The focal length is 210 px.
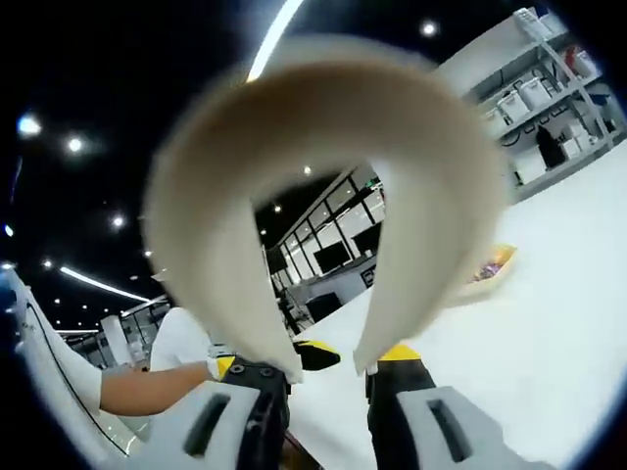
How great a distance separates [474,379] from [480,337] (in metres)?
0.079

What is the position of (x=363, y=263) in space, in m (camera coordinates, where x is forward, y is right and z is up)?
(2.361, 0.462, -0.237)

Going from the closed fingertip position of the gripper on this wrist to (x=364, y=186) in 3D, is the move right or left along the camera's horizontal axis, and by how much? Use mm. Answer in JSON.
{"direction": "right", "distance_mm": 775}

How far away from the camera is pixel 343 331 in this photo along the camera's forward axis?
0.517 m

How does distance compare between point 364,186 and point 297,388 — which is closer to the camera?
point 297,388

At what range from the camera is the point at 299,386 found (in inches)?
12.32

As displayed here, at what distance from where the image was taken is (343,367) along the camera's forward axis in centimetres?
32.5

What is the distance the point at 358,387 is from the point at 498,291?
289mm

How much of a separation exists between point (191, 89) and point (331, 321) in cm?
234.5

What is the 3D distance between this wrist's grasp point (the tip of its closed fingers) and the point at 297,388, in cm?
28.2

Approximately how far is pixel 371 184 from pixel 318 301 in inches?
93.33

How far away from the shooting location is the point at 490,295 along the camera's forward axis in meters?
0.272

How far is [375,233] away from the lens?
3.152 meters

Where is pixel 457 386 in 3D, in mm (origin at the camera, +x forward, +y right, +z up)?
(148, 143, -154)

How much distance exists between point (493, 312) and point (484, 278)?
82mm

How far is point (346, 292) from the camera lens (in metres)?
2.505

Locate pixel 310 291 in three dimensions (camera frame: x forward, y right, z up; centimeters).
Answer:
(314.0, -21.8, -74.1)

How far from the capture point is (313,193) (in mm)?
4229

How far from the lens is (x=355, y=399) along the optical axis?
0.721ft

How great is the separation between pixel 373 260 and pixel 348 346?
80.67 inches

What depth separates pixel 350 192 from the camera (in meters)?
4.070
